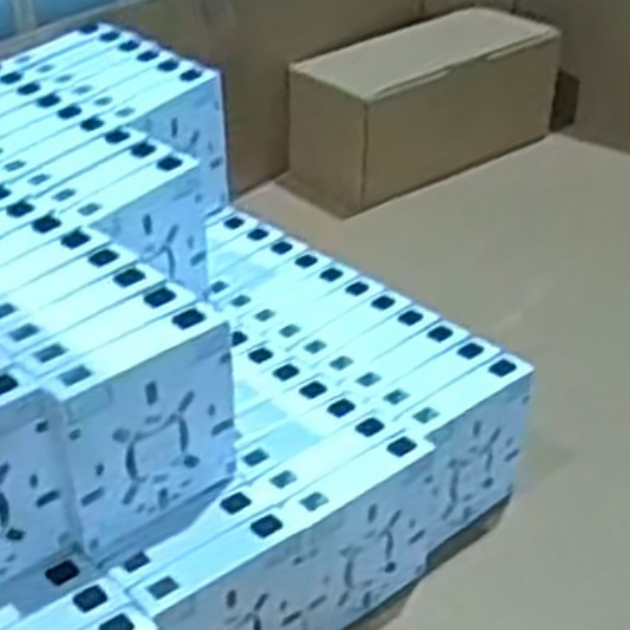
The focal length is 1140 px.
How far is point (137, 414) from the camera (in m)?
0.487
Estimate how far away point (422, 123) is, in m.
0.889
